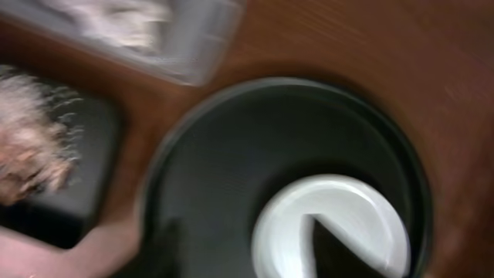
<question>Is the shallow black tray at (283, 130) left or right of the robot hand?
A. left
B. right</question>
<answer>B</answer>
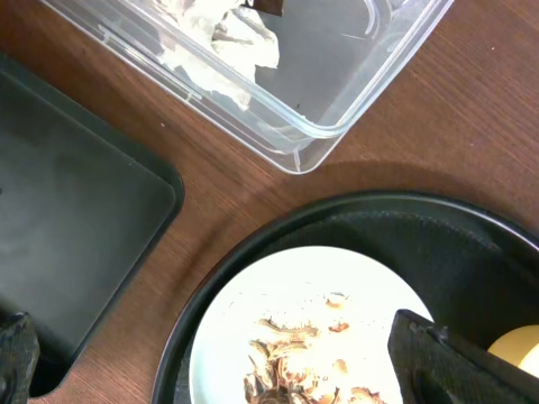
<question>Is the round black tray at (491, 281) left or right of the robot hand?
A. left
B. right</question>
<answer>B</answer>
